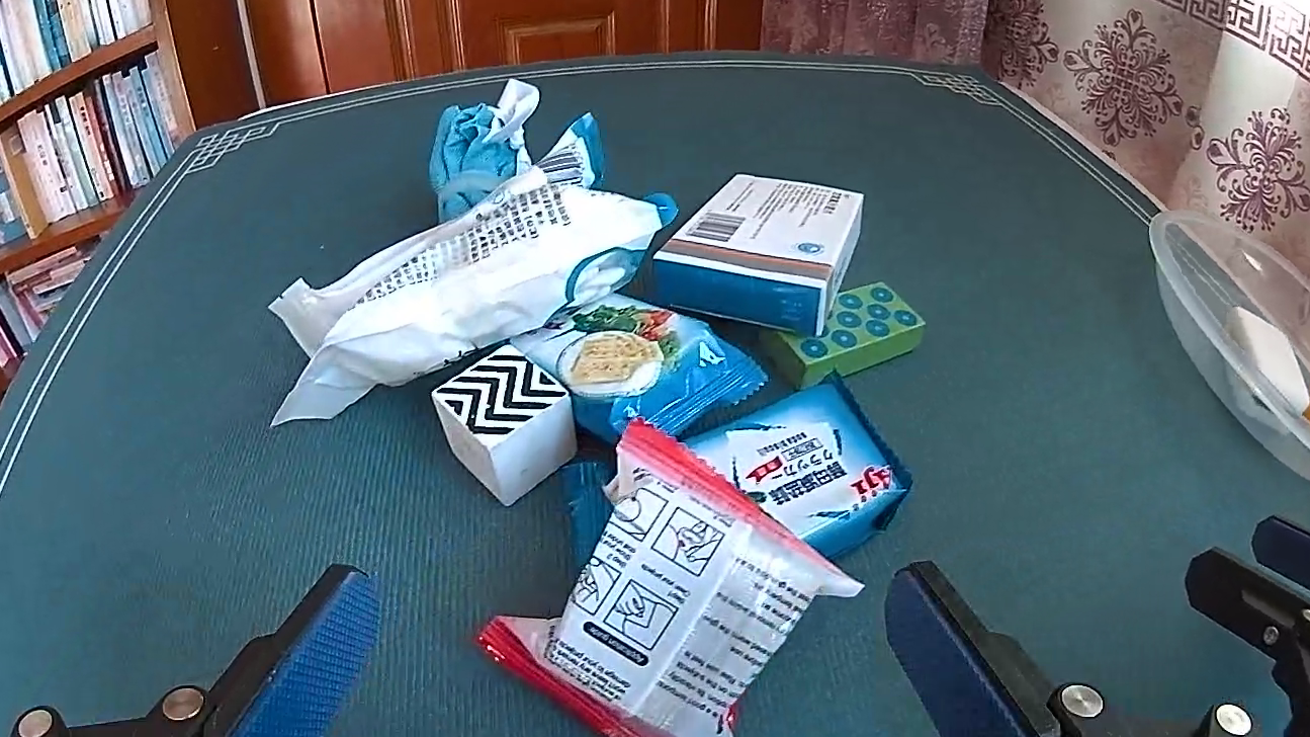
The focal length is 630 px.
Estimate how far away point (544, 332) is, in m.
0.20
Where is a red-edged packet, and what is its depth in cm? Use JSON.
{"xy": [690, 592], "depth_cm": 12.4}
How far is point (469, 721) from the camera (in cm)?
13.9
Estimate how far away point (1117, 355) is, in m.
0.23
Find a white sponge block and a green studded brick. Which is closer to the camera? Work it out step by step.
White sponge block: pixel (505, 413), depth ≈ 17.2 cm
Green studded brick: pixel (875, 327), depth ≈ 22.1 cm
Comparison: 17.2 < 22.1
Closer to the camera: white sponge block
